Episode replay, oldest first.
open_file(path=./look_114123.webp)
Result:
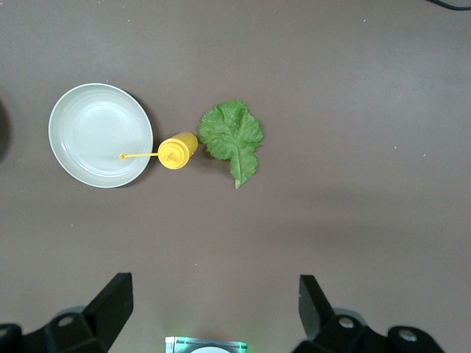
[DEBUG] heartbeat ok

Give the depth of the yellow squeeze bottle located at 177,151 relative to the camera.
16.5 inches
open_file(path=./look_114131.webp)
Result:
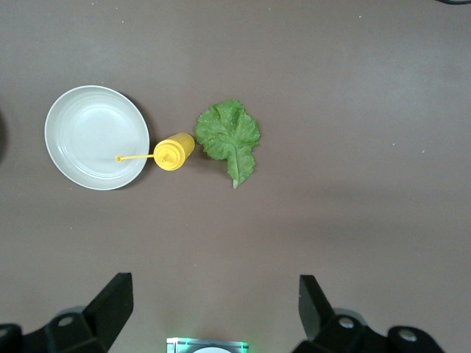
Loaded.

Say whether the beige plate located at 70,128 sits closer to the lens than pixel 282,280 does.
Yes
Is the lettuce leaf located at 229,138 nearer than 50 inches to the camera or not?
Yes
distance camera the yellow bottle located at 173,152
16.4 inches
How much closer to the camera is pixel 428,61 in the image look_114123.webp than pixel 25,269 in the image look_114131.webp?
3.5 inches
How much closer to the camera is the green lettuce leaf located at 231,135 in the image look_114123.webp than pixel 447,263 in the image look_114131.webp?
3.4 inches
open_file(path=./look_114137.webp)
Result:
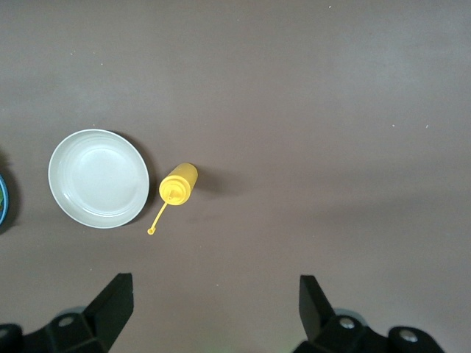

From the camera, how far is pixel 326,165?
22.3 inches
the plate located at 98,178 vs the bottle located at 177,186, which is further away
The plate
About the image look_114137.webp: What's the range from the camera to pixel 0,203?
22.4 inches
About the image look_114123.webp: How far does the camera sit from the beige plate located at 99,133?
21.9 inches
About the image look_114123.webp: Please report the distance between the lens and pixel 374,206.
23.9 inches
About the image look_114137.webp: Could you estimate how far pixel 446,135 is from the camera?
21.7 inches
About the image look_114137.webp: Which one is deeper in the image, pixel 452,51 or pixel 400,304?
Pixel 400,304
